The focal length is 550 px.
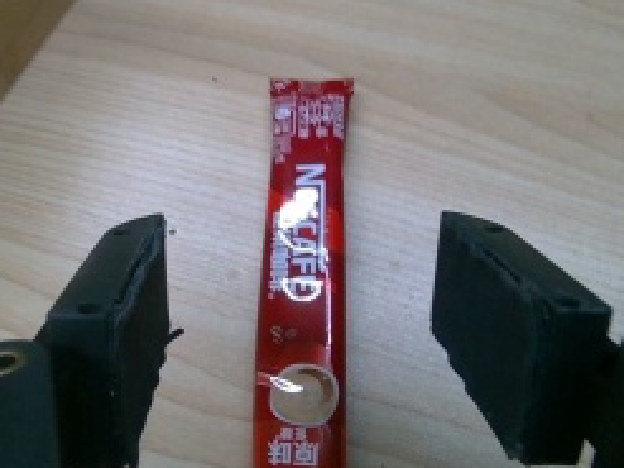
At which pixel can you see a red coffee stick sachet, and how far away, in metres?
(304, 292), 0.140 metres

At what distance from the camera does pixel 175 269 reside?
0.155 metres

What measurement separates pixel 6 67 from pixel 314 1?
116 mm

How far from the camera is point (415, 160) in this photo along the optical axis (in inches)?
6.84

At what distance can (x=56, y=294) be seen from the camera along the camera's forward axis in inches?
5.94

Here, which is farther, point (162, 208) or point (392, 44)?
point (392, 44)

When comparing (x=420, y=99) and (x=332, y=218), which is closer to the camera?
(x=332, y=218)

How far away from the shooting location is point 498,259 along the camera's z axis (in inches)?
3.29

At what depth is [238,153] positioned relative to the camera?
0.174 m

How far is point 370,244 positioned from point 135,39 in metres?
0.119

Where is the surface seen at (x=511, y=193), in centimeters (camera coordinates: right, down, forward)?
(5.9, -1.2, 16.9)

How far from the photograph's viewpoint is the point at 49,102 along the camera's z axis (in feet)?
0.603

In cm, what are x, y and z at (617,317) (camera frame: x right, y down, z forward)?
(7.9, 2.1, 15.1)

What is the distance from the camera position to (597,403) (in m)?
0.074

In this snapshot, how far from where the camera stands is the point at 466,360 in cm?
9.2

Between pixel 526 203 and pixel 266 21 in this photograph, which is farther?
pixel 266 21

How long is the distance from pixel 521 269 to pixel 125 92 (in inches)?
5.99

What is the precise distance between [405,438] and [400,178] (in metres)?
0.075
